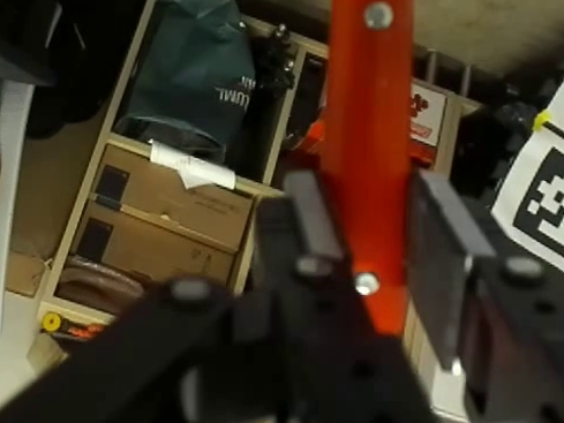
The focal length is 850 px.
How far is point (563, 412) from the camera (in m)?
0.092
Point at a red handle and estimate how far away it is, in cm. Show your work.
Location: (369, 72)
Edges: (324, 117), (409, 119)
Size in pixels = sqrt((409 - 324)^2 + (119 - 117)^2) = 85 px
Physical size ≈ 1.6 cm
Depth = focal length * physical size / size in pixels = 850 * 1.6 / 85 = 16.0 cm
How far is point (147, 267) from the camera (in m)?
1.678
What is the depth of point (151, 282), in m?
1.677
